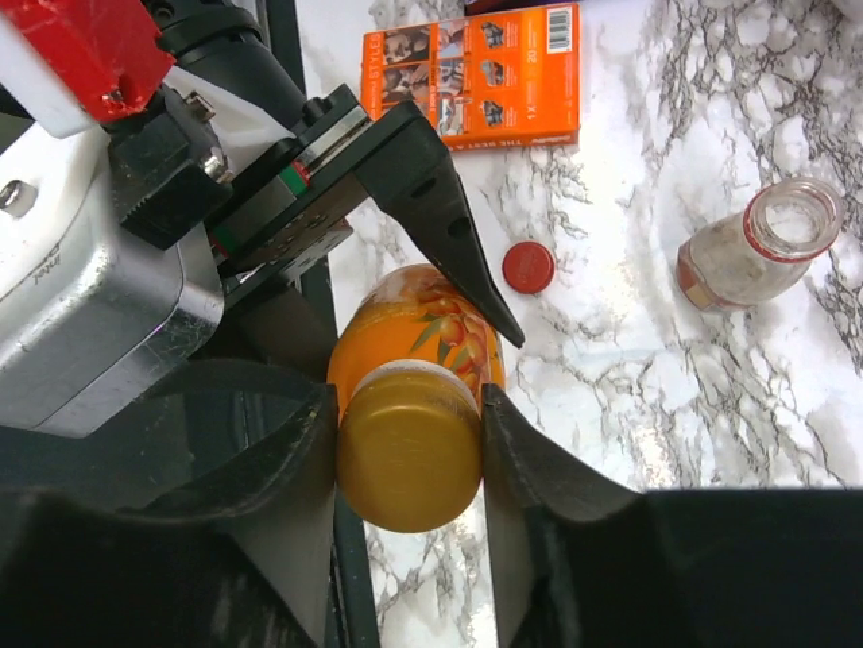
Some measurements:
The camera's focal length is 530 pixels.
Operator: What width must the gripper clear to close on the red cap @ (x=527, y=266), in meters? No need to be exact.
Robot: 0.04
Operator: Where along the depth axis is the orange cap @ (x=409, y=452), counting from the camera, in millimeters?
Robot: 121
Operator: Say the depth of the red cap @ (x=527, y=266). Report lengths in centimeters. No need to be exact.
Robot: 41
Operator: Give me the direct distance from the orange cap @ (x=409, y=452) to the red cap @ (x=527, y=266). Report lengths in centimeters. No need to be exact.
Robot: 31
